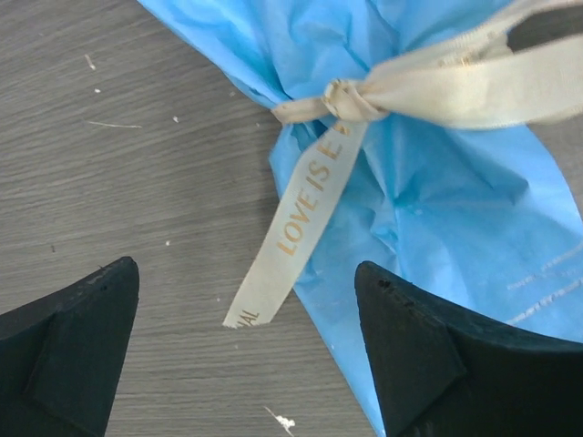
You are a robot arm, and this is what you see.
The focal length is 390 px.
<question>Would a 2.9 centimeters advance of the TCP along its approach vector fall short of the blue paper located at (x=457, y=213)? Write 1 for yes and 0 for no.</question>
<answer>0</answer>
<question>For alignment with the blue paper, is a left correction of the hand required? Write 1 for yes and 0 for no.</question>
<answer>0</answer>
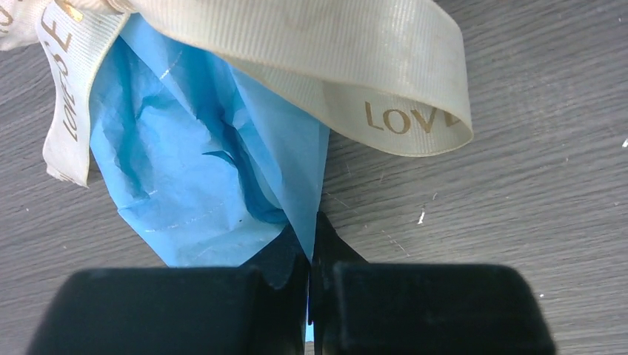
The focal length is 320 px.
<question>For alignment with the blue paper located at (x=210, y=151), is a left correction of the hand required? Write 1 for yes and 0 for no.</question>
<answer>1</answer>
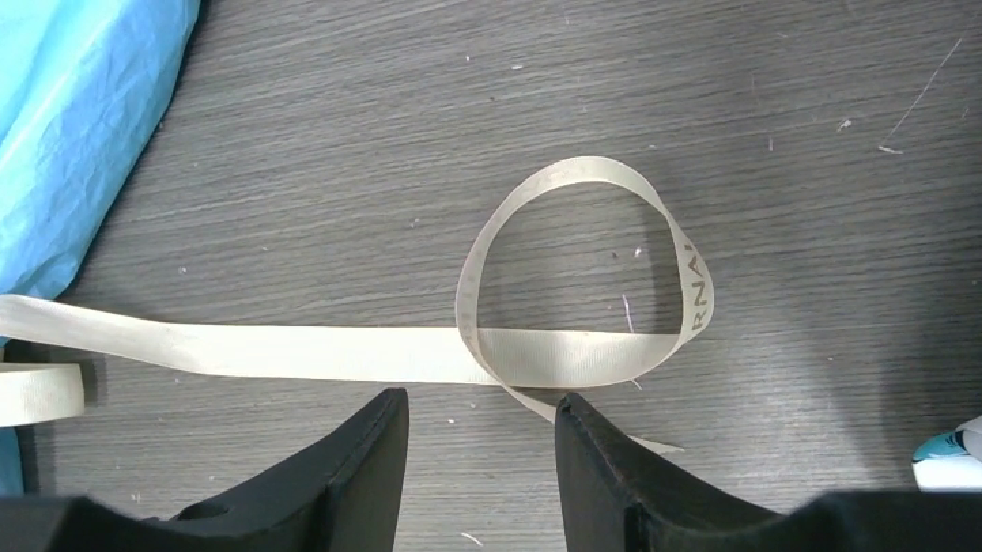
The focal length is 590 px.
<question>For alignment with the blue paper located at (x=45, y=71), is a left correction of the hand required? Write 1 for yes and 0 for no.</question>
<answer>1</answer>
